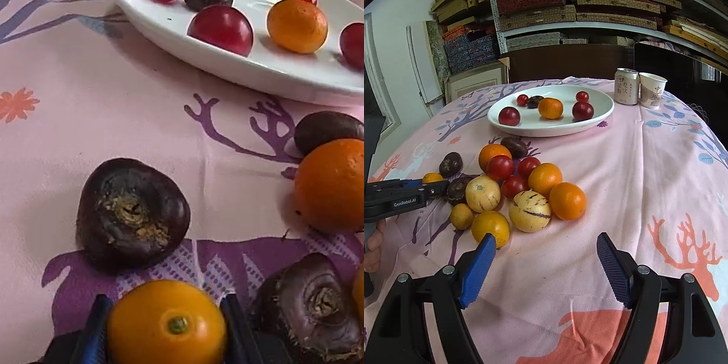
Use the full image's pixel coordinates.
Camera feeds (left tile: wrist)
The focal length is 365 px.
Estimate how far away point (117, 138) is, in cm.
17.5
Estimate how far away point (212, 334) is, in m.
0.094
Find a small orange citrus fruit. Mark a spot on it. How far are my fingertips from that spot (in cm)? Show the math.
Where the fingertips would meet: pixel (164, 311), depth: about 13.1 cm
Small orange citrus fruit: pixel (166, 337), depth: about 9.0 cm
Ahead = object depth - fingertip depth = 9.0 - 13.1 = -4.1 cm
Right of the fingertips: about 0.1 cm
Down from the fingertips: about -0.4 cm
Distance = sqrt(ahead^2 + right^2 + down^2) = sqrt((-4.1)^2 + 0.1^2 + (-0.4)^2) = 4.1 cm
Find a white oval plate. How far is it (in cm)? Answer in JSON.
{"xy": [288, 75], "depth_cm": 17.1}
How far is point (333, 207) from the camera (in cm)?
13.6
